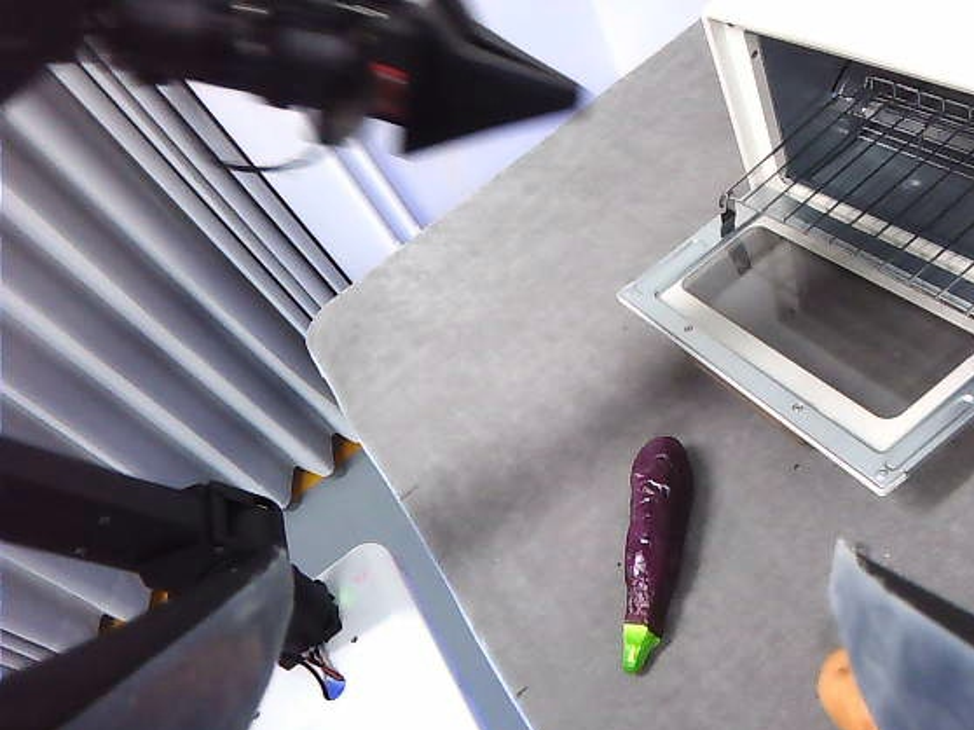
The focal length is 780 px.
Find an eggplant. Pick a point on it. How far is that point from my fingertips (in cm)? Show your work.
Where the fingertips would meet: pixel (578, 605), depth ≈ 12.3 cm
Eggplant: pixel (655, 540), depth ≈ 52.9 cm
Ahead = object depth - fingertip depth = 52.9 - 12.3 = 40.6 cm
Right of the fingertips ≈ 5.5 cm
Down from the fingertips ≈ 5.4 cm
Straight-line distance = sqrt(ahead^2 + right^2 + down^2) = sqrt(40.6^2 + 5.5^2 + 5.4^2) = 41.3 cm
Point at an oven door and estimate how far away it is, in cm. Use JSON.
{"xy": [838, 358], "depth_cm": 59.4}
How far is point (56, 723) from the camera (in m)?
0.076
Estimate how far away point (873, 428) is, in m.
0.501
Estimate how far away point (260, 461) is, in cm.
179.1
